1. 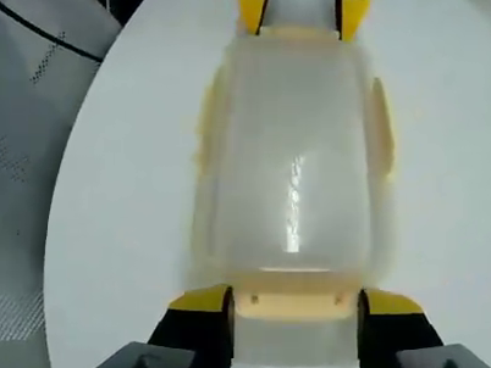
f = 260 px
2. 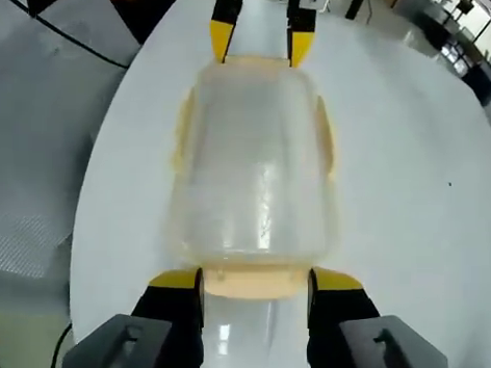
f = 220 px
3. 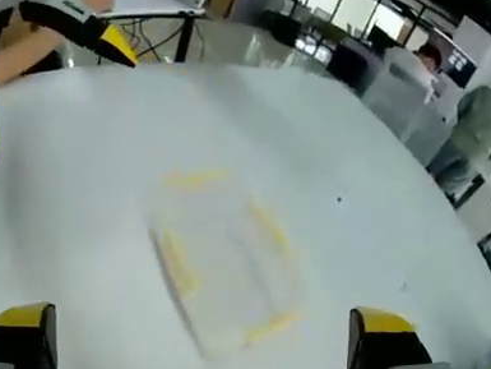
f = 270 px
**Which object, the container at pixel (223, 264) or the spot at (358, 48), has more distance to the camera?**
That's the spot at (358, 48).

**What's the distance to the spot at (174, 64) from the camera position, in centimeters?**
The spot at (174, 64) sits about 64.3 cm away.

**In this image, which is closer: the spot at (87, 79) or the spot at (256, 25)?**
The spot at (87, 79) is closer.

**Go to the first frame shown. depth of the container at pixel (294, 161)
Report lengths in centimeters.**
15.2 cm or so.

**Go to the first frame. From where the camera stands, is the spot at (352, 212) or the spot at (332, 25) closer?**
Closer: the spot at (352, 212)

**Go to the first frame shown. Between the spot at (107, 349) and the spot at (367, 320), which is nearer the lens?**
That's the spot at (367, 320).

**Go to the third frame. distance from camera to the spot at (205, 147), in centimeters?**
Approximately 45.0 cm.

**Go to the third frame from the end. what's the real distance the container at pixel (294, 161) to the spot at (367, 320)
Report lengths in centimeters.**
About 9.9 cm.

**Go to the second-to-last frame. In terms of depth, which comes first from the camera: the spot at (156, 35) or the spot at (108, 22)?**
The closer one is the spot at (108, 22).

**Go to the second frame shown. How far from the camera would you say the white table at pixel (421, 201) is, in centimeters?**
It's roughly 26.7 cm from the lens.

